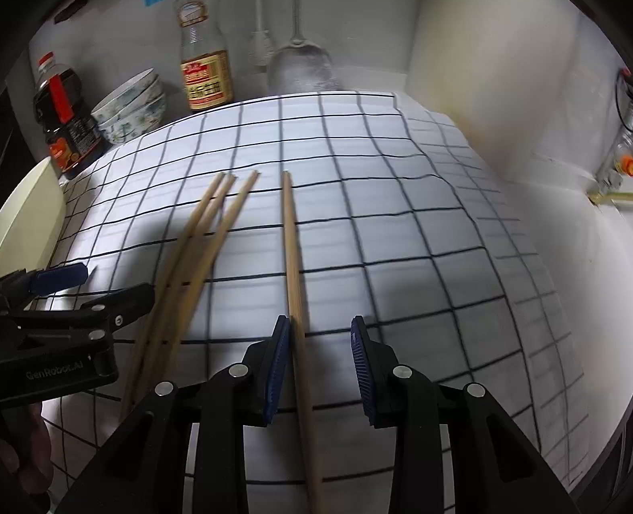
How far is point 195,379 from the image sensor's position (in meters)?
0.11

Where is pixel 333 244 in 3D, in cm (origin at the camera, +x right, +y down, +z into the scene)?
(1.1, -0.8, 15.8)

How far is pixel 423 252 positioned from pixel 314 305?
7.9 centimetres

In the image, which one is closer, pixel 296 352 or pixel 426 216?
pixel 296 352

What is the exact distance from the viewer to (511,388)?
3.82 inches

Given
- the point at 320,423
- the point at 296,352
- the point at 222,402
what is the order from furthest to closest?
the point at 296,352 → the point at 320,423 → the point at 222,402

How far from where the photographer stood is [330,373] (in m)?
0.11

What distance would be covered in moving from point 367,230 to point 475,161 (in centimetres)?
19.0

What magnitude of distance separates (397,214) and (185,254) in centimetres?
15.2

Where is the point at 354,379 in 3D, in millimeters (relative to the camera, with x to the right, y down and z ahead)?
(19, 61, 111)

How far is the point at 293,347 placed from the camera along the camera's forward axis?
0.396ft

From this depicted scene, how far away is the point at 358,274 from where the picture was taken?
0.477ft

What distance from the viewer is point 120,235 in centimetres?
16.8

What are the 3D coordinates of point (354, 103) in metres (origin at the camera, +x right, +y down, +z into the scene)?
(0.045, -0.184, 0.253)

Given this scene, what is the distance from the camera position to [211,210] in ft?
0.58

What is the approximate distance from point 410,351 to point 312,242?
0.09 m

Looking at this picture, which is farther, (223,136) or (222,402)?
(223,136)

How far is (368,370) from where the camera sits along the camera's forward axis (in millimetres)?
79

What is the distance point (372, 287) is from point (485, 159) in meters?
0.24

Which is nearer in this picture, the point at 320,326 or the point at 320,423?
the point at 320,423

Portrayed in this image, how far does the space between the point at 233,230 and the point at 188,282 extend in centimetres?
4.8

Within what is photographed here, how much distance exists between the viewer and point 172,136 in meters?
0.24

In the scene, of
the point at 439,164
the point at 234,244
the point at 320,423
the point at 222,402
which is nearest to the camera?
the point at 222,402
